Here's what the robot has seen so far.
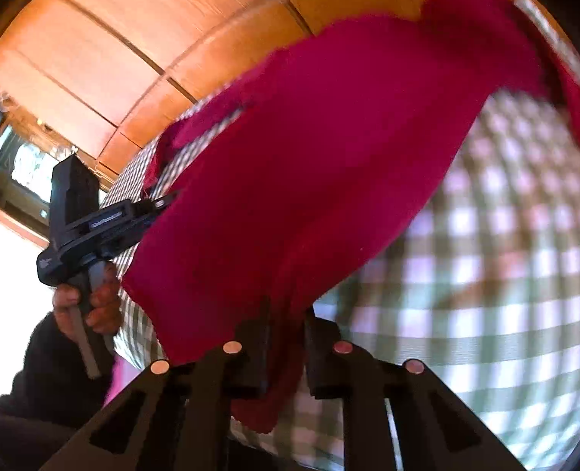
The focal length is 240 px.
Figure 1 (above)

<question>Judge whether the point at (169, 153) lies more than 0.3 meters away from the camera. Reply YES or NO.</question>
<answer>YES.</answer>
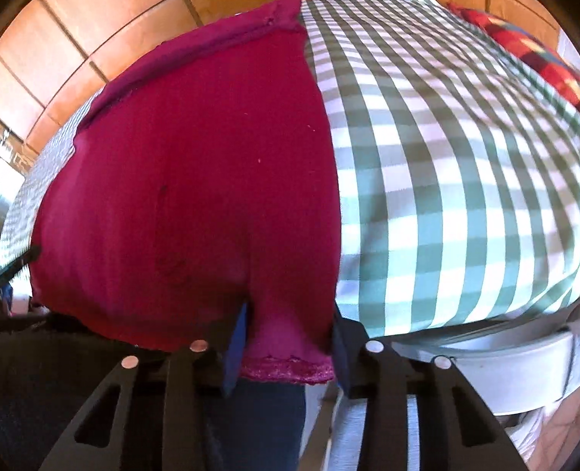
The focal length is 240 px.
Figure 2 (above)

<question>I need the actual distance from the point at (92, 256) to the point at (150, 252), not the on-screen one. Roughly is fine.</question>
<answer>About 0.07 meters.</answer>
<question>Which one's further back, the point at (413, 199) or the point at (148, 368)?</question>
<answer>The point at (413, 199).</answer>
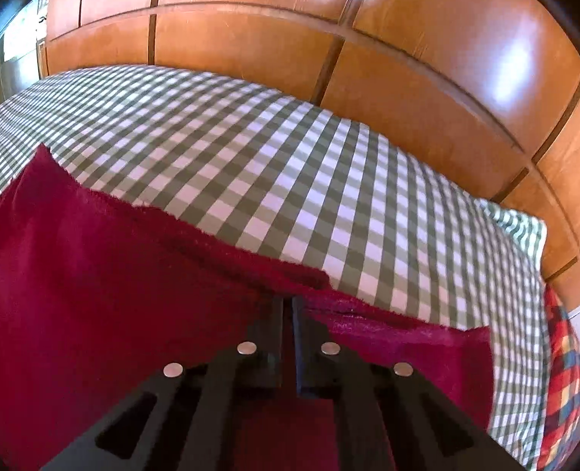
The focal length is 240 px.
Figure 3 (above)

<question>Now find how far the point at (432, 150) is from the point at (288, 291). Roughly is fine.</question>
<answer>About 0.36 meters.</answer>
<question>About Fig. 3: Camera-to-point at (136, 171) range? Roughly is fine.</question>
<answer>About 0.15 meters.</answer>
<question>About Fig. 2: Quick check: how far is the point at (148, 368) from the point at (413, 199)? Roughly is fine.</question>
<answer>About 0.13 meters.</answer>
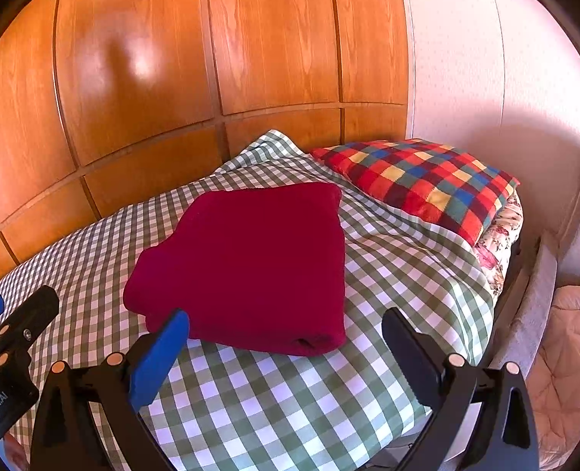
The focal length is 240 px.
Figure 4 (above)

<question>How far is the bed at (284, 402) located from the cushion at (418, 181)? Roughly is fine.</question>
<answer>About 0.40 meters.</answer>
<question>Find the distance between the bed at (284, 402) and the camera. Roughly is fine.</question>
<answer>About 0.17 meters.</answer>
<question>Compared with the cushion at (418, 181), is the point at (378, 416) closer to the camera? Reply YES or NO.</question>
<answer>YES.</answer>
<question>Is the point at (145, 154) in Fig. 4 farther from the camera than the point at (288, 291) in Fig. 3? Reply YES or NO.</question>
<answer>YES.</answer>
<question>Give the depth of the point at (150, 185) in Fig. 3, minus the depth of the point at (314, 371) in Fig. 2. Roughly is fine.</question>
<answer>0.05 meters.</answer>
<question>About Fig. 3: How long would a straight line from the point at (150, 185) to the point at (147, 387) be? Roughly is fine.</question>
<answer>About 0.14 meters.</answer>
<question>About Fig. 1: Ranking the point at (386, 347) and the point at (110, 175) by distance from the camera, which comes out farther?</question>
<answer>The point at (110, 175).</answer>
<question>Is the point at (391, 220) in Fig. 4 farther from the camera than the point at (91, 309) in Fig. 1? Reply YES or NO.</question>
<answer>YES.</answer>
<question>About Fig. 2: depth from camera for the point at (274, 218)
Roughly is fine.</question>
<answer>About 0.11 meters.</answer>
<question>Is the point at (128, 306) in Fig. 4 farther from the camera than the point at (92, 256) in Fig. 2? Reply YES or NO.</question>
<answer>YES.</answer>
